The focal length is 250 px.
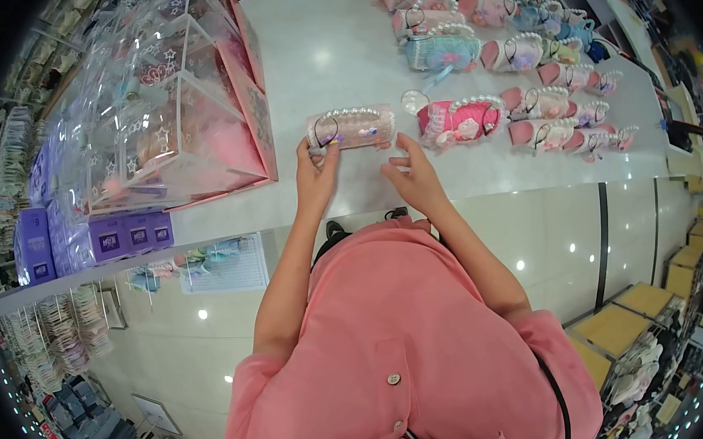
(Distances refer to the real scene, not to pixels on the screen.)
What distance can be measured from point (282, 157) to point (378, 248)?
28.5cm

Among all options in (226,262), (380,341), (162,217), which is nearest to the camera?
(380,341)

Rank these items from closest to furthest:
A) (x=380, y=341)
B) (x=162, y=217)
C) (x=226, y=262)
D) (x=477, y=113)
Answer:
1. (x=380, y=341)
2. (x=477, y=113)
3. (x=162, y=217)
4. (x=226, y=262)

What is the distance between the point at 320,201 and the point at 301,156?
8.9 cm

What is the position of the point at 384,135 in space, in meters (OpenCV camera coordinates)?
(0.057, -0.149, 0.430)

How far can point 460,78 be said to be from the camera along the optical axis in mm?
489

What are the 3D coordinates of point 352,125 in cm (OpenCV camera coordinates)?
(0.1, -15.6, 39.9)

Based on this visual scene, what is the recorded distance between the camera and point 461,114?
0.371m

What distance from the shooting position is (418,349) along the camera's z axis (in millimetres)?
203

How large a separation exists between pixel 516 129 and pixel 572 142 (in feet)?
0.671

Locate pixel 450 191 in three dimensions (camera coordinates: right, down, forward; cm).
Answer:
(21.0, -6.1, 51.2)

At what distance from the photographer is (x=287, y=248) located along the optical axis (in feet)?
1.332

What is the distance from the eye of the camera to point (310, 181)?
411 millimetres

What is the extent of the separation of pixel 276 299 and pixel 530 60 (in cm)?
74.7

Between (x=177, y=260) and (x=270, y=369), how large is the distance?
789 mm

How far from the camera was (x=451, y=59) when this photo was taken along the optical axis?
1.359 feet

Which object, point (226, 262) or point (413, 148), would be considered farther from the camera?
point (226, 262)

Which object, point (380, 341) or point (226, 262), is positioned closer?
point (380, 341)

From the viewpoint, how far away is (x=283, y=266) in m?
0.401

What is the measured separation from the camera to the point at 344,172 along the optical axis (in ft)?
1.644

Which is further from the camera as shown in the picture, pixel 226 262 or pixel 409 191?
pixel 226 262

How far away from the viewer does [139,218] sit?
15.37 inches

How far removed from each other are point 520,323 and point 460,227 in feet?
0.568
